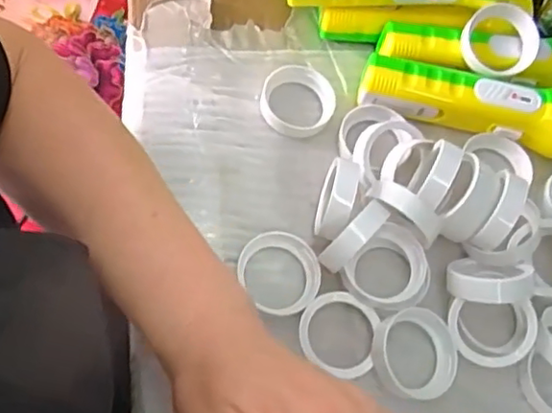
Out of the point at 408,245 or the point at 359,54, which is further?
the point at 359,54

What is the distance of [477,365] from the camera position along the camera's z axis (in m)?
0.38

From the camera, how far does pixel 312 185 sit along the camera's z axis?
42.9 centimetres

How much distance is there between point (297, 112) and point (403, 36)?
94mm

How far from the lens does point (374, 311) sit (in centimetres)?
38.5

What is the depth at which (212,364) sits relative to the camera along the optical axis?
263mm

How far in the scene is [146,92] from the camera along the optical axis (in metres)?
0.44

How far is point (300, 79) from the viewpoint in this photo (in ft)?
1.49

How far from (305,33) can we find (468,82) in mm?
137

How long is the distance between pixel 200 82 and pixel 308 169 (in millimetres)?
102

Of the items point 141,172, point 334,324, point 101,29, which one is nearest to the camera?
point 141,172

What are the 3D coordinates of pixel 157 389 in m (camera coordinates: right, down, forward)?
(-0.069, 0.107, 0.365)

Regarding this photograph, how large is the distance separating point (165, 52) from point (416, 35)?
18.5 cm

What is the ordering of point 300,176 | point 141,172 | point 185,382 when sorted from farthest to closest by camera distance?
point 300,176 > point 141,172 > point 185,382

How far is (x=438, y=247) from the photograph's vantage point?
0.41m

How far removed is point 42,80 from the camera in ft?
1.08

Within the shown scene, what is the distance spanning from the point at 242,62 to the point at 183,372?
26.3 cm

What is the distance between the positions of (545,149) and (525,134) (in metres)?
0.02

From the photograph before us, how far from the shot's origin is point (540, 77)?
44.1 cm

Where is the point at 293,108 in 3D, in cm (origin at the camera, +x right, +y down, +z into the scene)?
(1.3, -7.3, 45.1)

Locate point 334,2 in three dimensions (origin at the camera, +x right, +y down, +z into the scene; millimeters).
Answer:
(43, -151, 450)

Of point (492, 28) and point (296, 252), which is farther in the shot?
point (492, 28)
